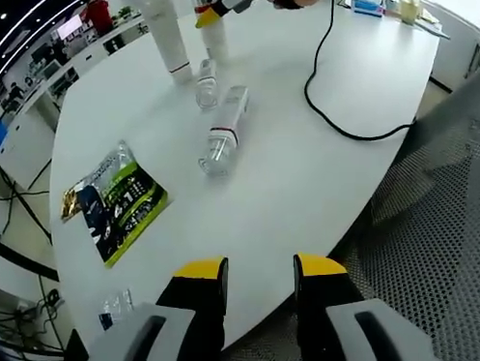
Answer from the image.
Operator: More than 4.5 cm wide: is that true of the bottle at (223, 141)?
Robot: no
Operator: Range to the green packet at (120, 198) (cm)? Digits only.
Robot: 20.2
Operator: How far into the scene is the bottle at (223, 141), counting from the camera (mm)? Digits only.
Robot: 201
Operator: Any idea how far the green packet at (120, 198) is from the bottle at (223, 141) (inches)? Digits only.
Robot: 5.7
